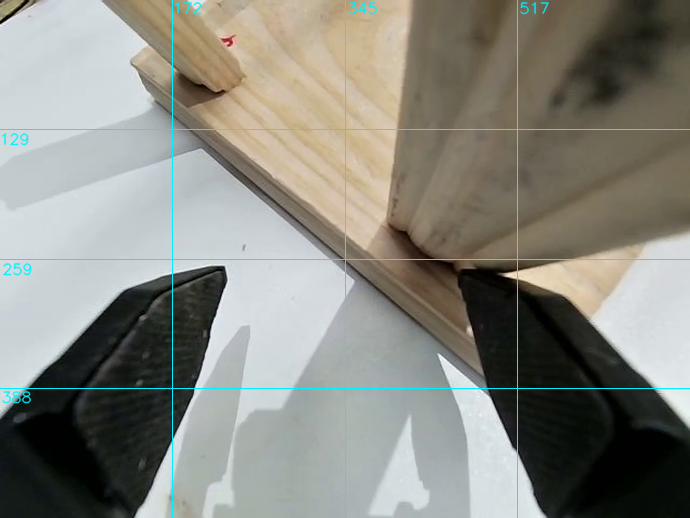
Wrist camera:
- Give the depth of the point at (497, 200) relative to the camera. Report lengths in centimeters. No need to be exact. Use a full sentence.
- Measured from the camera, the point at (497, 200) is 6 cm away.
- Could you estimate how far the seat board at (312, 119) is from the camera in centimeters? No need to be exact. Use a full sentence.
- In camera coordinates, the seat board at (312, 119) has a depth of 13 cm.
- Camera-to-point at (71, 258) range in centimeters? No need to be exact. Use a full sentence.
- The distance from the camera to the point at (71, 258) is 16 cm.
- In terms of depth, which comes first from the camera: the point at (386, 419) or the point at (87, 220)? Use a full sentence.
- Comparing the point at (386, 419) with the point at (87, 220), the nearer to the camera is the point at (386, 419).
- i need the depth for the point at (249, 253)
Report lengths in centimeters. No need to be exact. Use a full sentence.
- The range from the camera to the point at (249, 253) is 15 cm.
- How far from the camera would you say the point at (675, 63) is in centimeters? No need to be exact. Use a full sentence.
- The camera sees the point at (675, 63) at a depth of 3 cm.
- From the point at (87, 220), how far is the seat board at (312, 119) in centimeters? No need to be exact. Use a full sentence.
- The vector from the point at (87, 220) to the seat board at (312, 119) has a length of 13 cm.
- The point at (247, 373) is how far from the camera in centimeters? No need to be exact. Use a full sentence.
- From the viewpoint of this photo, the point at (247, 373) is 13 cm away.
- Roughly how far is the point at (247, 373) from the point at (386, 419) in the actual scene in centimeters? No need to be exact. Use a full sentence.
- The segment joining the point at (247, 373) and the point at (386, 419) has a length of 6 cm.
